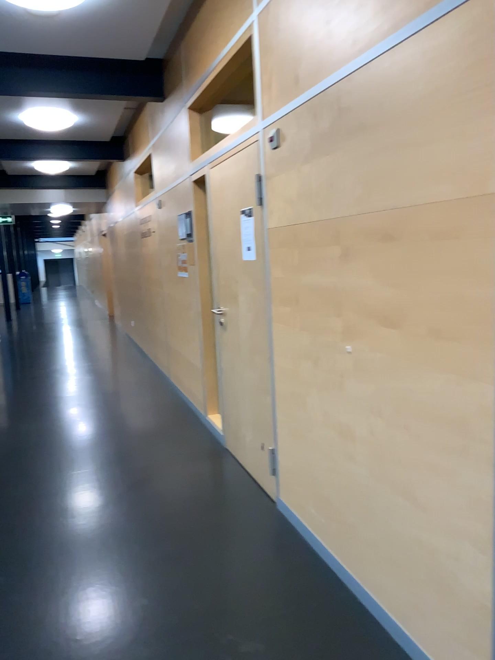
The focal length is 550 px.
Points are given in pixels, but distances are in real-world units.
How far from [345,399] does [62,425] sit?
3169 millimetres

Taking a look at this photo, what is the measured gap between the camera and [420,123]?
1.61m

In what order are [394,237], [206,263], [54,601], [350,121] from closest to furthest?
[394,237]
[350,121]
[54,601]
[206,263]

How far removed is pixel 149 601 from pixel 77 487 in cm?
133

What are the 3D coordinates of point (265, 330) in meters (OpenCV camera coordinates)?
(0.10, 0.04, 3.00)

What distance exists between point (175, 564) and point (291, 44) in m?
2.42

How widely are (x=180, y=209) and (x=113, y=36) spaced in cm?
137

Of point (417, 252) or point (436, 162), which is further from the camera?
point (417, 252)

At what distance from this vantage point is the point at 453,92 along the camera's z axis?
4.82 ft

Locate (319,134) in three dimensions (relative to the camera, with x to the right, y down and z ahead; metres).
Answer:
(0.30, -0.77, 2.22)

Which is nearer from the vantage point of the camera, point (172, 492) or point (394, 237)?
point (394, 237)

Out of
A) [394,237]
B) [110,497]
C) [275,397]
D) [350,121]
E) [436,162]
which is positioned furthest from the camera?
[110,497]

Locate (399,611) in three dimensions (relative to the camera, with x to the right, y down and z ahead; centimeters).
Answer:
(55, 104, 198)

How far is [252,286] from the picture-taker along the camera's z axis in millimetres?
3129

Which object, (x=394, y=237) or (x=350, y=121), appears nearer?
(x=394, y=237)

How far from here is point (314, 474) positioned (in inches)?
101

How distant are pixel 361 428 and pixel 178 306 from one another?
10.2 ft

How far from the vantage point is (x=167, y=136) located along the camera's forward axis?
15.5ft

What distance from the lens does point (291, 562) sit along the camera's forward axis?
254cm

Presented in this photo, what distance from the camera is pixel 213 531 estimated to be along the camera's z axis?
284 cm

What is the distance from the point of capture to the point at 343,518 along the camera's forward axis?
2.33 meters

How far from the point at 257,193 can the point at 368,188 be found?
1091mm

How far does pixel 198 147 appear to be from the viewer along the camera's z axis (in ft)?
14.2
